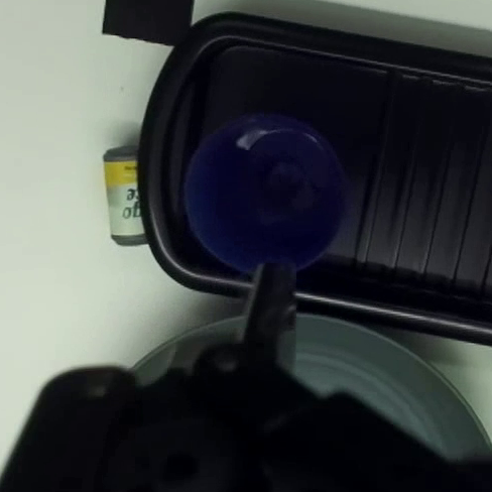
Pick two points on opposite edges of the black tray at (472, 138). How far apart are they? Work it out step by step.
Real size ≈ 15.5 cm
Edge pixels: (353, 319), (402, 44)
Size in the image = √((402 − 353)² + (319 − 44)²) = 279 px
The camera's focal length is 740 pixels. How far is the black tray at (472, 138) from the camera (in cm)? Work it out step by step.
Distance = focal length × real size ÷ size in the image = 740 × 15.5 ÷ 279 = 41.1 cm
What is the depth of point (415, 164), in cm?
42.1
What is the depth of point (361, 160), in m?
0.42
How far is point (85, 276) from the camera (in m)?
0.46
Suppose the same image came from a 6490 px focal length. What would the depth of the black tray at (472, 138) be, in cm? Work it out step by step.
Distance = focal length × real size ÷ size in the image = 6490 × 15.5 ÷ 279 = 360.6 cm
